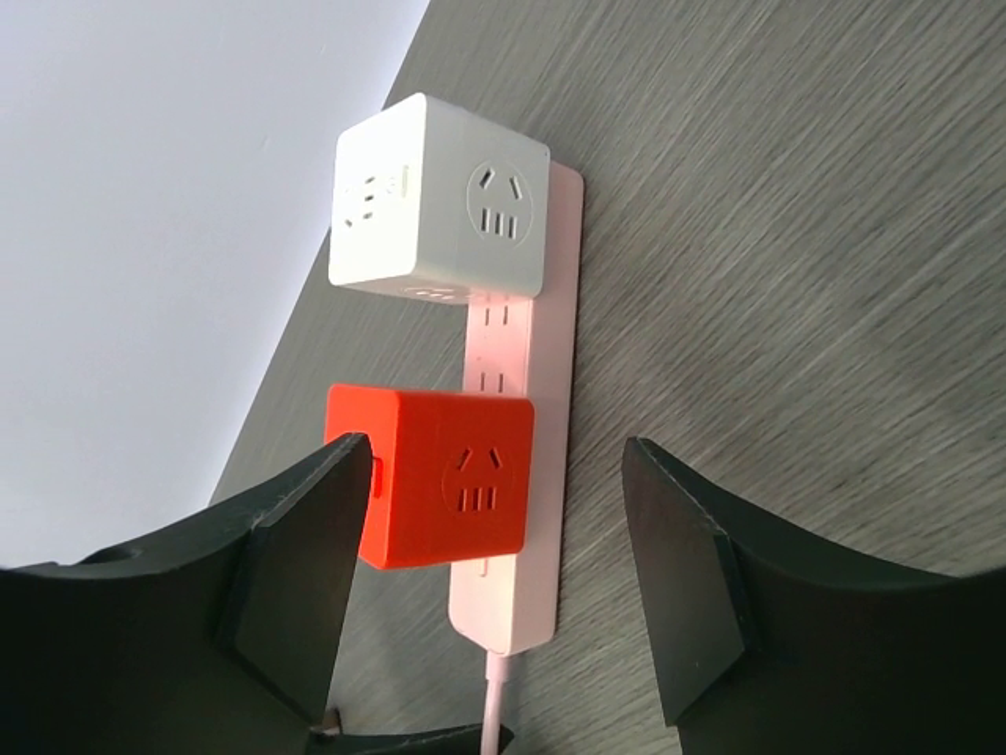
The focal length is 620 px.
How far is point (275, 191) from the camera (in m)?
0.447
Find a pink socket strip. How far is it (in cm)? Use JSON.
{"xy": [514, 590], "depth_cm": 24.1}
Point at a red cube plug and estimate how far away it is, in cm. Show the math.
Pixel: (448, 477)
Edges: (419, 567), (432, 392)
Span in the image = sqrt((432 - 419)^2 + (567 - 392)^2) = 175 px
Physical span: about 5.9 cm
Distance = focal length * physical span / span in the image = 620 * 5.9 / 175 = 20.9 cm
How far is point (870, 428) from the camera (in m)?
0.168
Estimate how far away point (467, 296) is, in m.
0.239
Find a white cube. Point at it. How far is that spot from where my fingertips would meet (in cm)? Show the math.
Where the fingertips would meet: pixel (493, 451), depth: about 14.9 cm
White cube: pixel (440, 197), depth: about 19.6 cm
Ahead = object depth - fingertip depth = 19.6 - 14.9 = 4.7 cm
Right of the fingertips: about -1.8 cm
Down from the fingertips: about -7.5 cm
Straight-line distance = sqrt(ahead^2 + right^2 + down^2) = sqrt(4.7^2 + (-1.8)^2 + (-7.5)^2) = 9.0 cm
